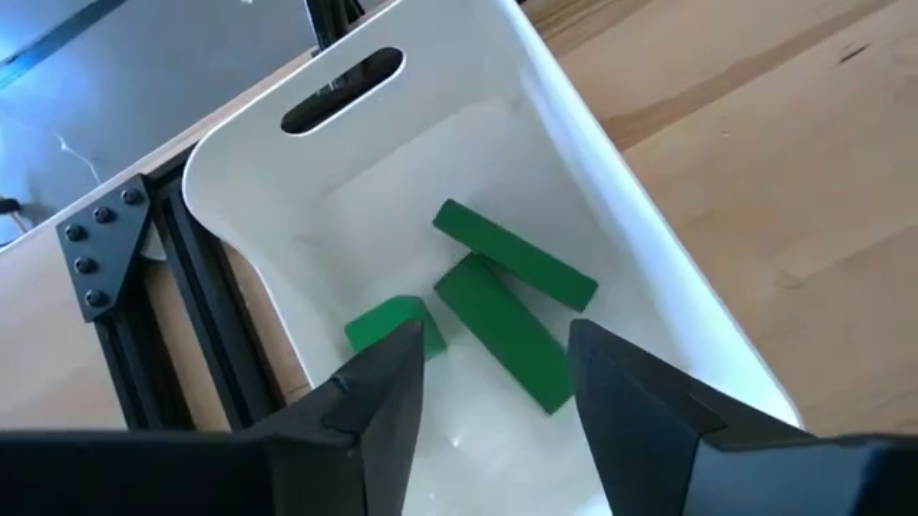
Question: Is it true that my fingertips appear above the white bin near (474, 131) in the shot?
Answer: Nope.

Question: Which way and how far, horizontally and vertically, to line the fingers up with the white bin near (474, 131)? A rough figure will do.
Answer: Left: 0.00 m; up: 0.04 m.

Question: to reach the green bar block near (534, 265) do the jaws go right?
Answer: Yep.

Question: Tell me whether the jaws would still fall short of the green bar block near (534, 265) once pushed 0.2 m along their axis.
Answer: Nope.

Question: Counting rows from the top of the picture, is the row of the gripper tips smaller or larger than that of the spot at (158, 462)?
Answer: Smaller.

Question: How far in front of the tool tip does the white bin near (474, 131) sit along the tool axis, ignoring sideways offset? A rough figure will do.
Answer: 0.15 m.

